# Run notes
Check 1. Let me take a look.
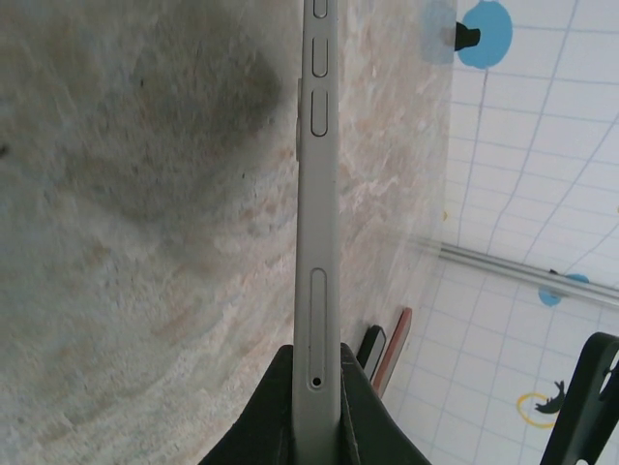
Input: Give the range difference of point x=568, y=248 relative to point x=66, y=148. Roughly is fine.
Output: It's 68 centimeters farther away.
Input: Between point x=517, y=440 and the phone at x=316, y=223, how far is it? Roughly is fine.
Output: ~96 centimeters
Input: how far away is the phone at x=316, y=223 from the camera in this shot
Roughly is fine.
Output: I'd estimate 7 centimeters.
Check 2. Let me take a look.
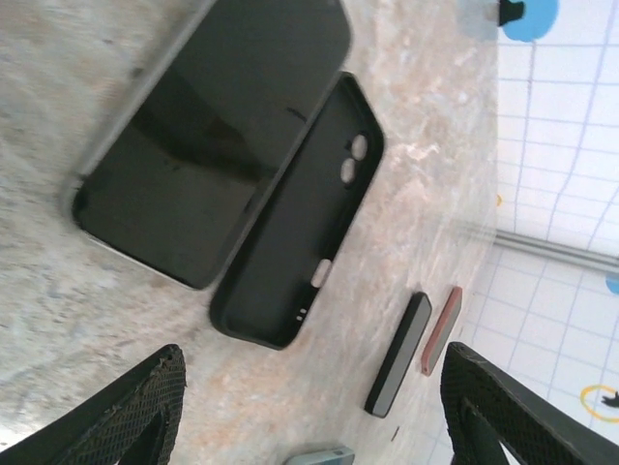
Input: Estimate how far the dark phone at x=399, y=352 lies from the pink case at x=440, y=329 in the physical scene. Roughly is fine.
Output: That's roughly 21 centimeters.
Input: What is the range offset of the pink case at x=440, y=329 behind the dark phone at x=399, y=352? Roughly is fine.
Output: By about 18 centimeters.
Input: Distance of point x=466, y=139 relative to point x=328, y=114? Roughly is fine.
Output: I'd say 33 centimeters.
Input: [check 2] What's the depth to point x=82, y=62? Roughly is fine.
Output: About 11 centimeters from the camera.
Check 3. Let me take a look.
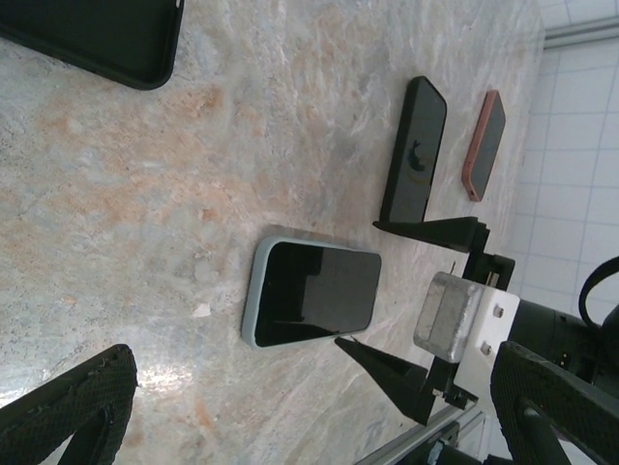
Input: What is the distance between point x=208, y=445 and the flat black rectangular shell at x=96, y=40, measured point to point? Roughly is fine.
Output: Roughly 23 centimeters in a straight line.
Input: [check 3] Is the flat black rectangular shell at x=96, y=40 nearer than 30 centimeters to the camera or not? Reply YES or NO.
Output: YES
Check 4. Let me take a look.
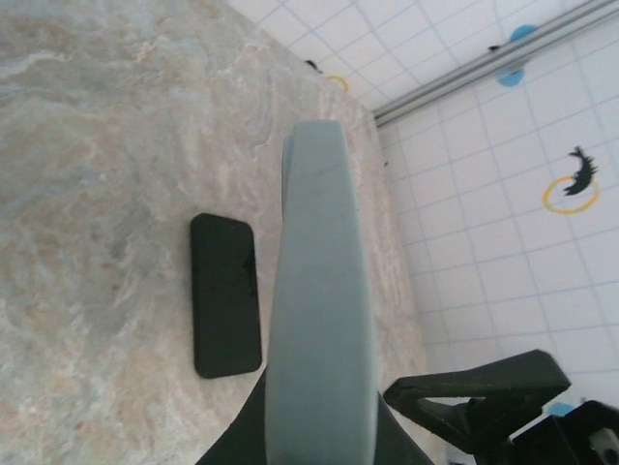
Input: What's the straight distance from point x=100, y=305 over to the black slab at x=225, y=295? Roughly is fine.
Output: Close to 11 centimeters.
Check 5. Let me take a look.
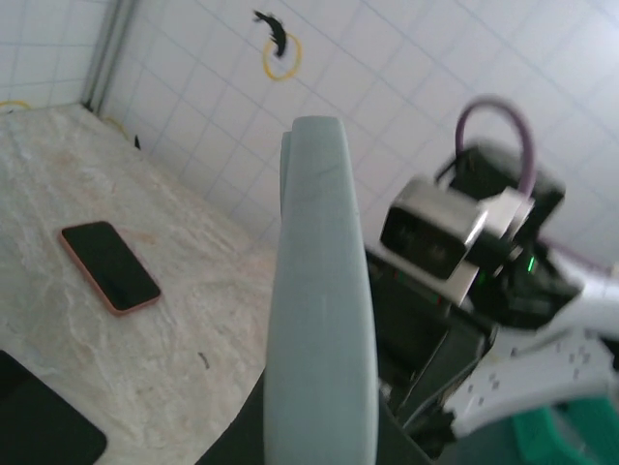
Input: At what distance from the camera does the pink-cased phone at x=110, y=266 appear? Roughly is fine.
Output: Roughly 50 centimeters from the viewpoint.
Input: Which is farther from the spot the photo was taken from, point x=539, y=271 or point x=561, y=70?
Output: Probably point x=561, y=70.
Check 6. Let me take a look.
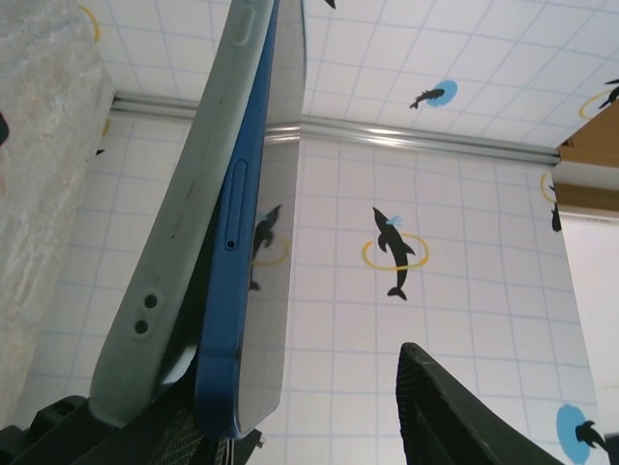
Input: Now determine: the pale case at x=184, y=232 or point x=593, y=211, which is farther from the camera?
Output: I'd go with point x=593, y=211.
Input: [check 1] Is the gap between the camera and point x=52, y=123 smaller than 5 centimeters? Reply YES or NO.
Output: NO
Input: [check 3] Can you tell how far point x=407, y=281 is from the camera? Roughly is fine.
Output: Point x=407, y=281 sits about 41 centimeters away.
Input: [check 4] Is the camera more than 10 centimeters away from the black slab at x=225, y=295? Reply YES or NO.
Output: YES
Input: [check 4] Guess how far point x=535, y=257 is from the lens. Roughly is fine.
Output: Roughly 67 centimeters.
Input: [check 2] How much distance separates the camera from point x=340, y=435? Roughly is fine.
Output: About 37 centimeters from the camera.
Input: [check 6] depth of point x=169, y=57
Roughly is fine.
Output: 66 centimeters or so.
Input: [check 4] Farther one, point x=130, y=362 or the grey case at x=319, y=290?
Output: Farther: point x=130, y=362
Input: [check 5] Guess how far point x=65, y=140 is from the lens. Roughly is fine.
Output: It's about 64 centimeters away.
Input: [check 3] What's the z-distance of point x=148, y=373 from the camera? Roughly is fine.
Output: The camera is 20 centimeters from point x=148, y=373.
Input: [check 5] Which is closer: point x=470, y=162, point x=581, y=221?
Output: The closer one is point x=470, y=162.
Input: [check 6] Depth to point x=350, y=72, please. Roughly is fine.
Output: The camera is 68 centimeters from point x=350, y=72.
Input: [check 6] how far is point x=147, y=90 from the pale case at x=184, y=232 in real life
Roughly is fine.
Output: Looks like 78 centimeters.
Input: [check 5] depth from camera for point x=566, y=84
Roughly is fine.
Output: Roughly 57 centimeters.
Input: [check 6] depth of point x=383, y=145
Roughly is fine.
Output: Estimated at 81 centimeters.
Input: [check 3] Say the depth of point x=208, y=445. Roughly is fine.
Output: About 23 centimeters.
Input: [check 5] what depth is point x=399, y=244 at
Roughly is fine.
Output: The depth is 20 centimeters.
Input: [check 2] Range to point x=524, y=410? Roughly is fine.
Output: Approximately 6 centimeters.
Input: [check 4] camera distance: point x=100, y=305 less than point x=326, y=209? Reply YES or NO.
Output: NO
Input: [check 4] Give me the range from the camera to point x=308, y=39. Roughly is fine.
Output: Approximately 62 centimeters.
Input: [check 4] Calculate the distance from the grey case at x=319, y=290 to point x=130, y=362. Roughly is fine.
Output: roughly 27 centimeters
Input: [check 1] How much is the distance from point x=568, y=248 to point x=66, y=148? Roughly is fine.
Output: The distance is about 89 centimeters.
